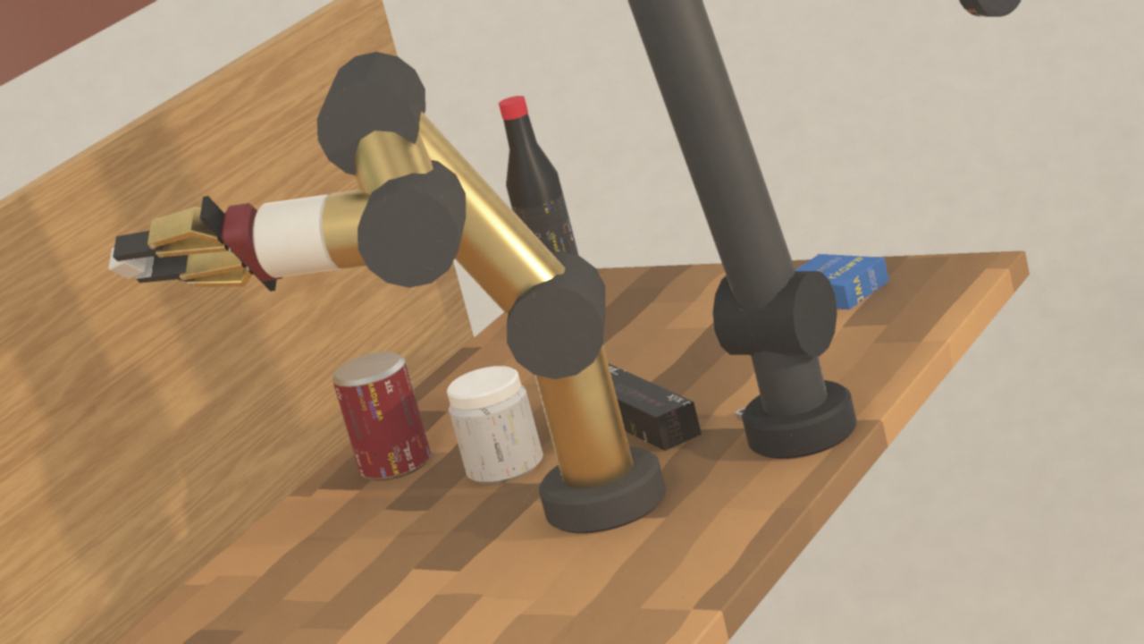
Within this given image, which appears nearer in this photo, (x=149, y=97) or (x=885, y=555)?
(x=885, y=555)

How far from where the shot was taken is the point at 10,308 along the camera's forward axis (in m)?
2.520

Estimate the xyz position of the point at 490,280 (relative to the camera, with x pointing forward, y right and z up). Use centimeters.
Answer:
(233.5, -7.2, 3.6)

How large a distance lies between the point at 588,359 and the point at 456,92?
455.6cm

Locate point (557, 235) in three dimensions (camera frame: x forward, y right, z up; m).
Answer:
(2.960, -0.016, 0.096)

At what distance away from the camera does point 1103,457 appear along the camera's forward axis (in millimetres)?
3985

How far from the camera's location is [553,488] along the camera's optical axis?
2419mm

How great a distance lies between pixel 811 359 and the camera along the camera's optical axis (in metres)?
2.435

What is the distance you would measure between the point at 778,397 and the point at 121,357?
2.215ft

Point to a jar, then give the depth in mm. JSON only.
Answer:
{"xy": [493, 425], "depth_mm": 2521}

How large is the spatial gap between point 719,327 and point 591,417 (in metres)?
0.153

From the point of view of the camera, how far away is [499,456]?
8.306 ft

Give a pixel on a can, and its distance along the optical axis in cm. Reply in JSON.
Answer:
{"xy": [382, 416], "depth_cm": 259.4}

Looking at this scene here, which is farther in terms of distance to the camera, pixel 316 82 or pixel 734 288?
pixel 316 82

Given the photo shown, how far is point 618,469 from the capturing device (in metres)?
2.400

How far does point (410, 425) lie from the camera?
261.2 cm

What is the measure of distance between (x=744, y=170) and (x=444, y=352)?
2.876 feet

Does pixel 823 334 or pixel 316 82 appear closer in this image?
pixel 823 334

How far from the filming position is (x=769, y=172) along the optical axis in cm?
562.5
